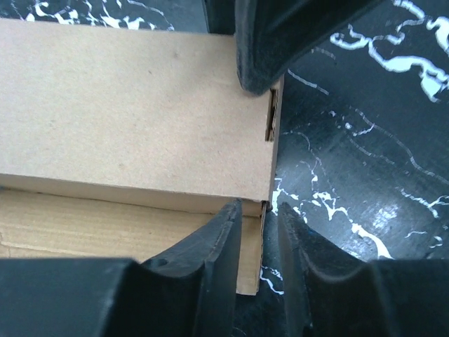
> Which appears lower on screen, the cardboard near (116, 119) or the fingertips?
the fingertips
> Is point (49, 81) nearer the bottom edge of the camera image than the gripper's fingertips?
no
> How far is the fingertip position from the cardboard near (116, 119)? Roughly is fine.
around 0.09 m
